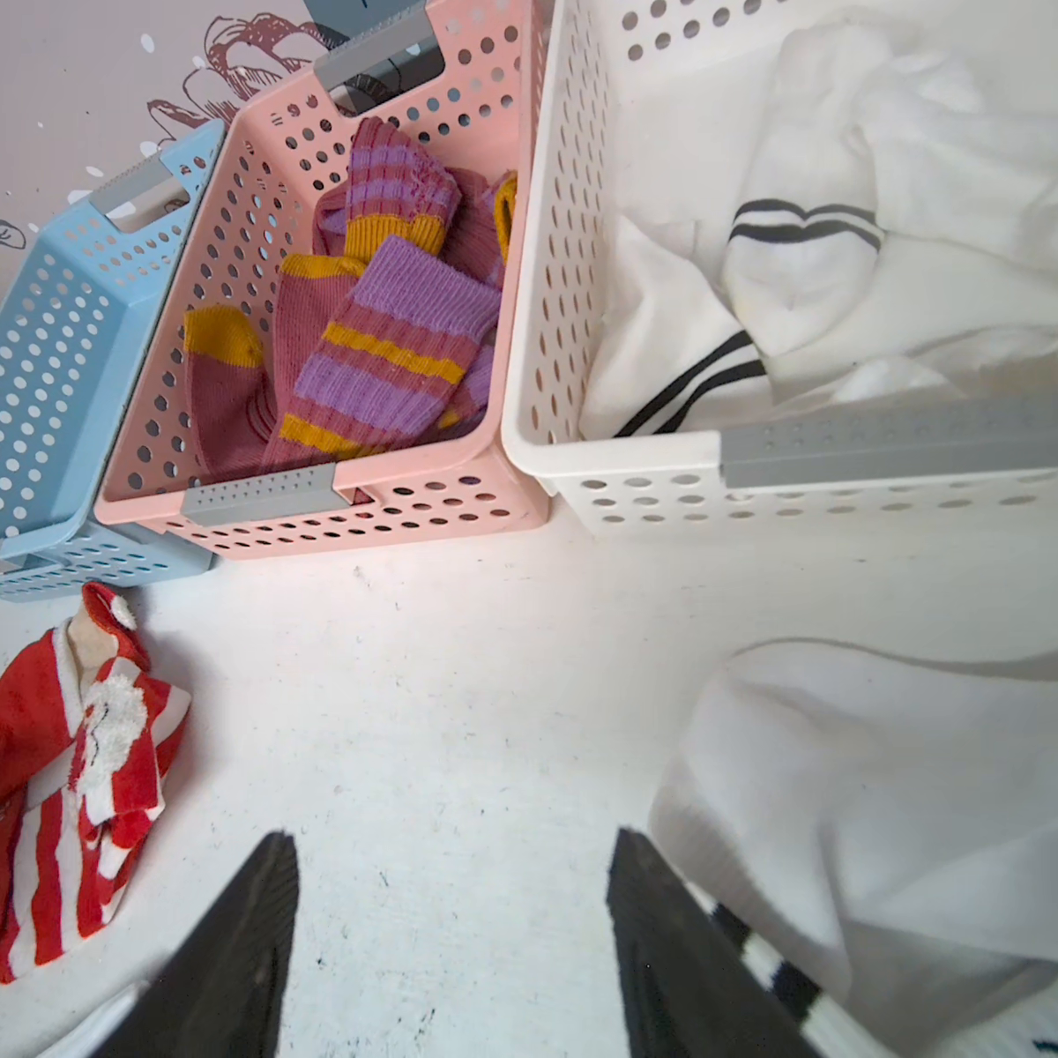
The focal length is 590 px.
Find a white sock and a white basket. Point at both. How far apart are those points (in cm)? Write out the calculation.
White sock: pixel (676, 368), depth ≈ 24.7 cm
White basket: pixel (682, 82), depth ≈ 33.2 cm
Difference in the image plane ≈ 17.4 cm
Depth difference = 33.2 - 24.7 = 8.5 cm
Straight-line distance = √(difference in the image plane² + depth difference²) = √(17.4² + 8.5²) = 19.4 cm
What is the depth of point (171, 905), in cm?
27.5
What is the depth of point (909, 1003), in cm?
15.9
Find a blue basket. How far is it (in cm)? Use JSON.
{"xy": [6, 435], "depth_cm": 44.0}
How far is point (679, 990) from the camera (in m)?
0.063
